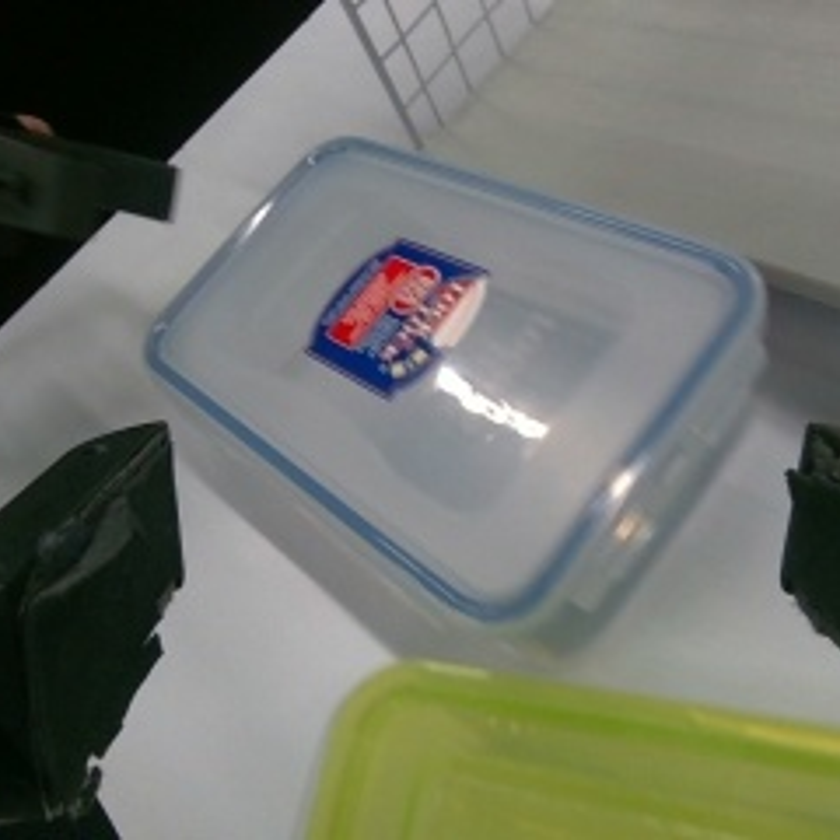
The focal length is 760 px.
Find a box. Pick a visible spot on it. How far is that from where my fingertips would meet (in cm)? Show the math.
Where the fingertips would meet: pixel (475, 463), depth ≈ 11.2 cm
Box: pixel (456, 358), depth ≈ 21.9 cm
Forward = object depth - fingertip depth = 21.9 - 11.2 = 10.7 cm
Right of the fingertips ≈ 0.3 cm
Down from the fingertips ≈ -2.4 cm
Distance = √(forward² + right² + down²) = √(10.7² + 0.3² + (-2.4)²) = 11.0 cm
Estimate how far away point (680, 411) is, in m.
0.187
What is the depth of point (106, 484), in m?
0.080
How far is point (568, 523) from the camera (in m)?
0.183
